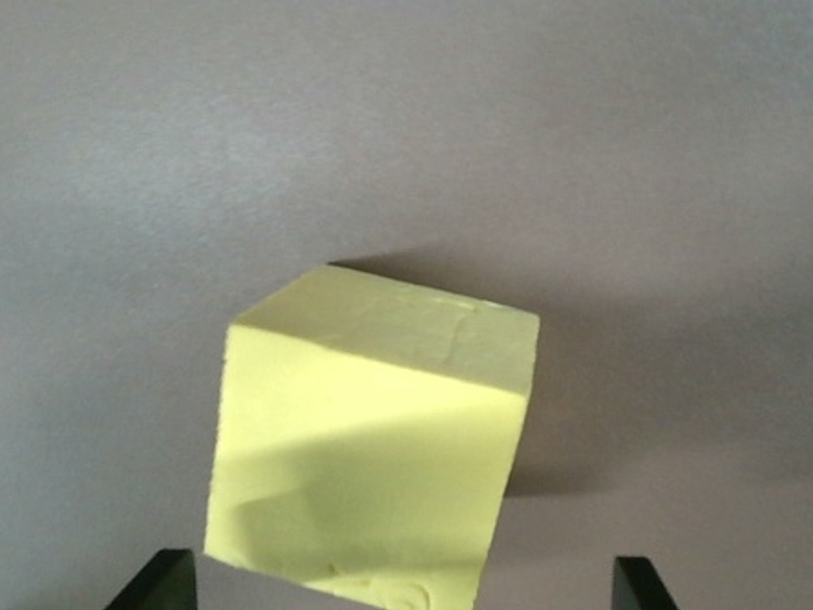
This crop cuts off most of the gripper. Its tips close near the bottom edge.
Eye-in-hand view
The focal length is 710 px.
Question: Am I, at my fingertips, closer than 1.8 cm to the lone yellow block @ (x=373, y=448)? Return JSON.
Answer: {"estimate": false}

